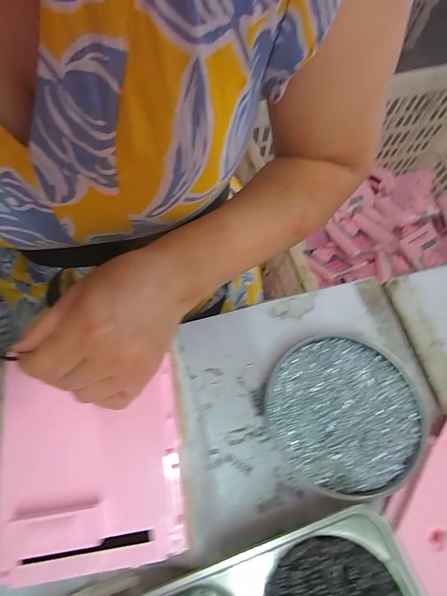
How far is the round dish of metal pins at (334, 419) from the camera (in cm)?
27.4
